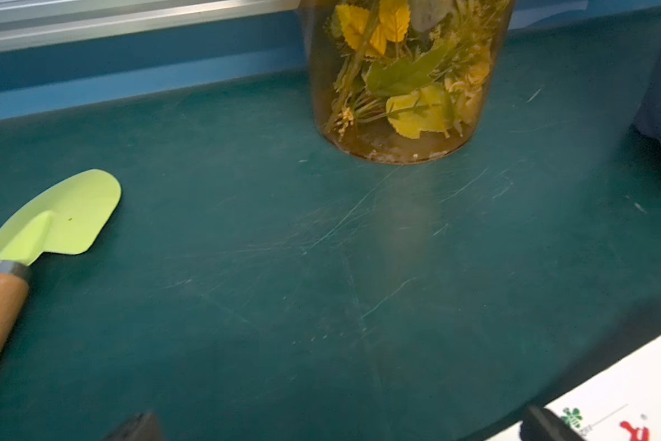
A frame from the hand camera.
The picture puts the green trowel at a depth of 234 mm.
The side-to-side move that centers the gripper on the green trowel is 177 mm left.
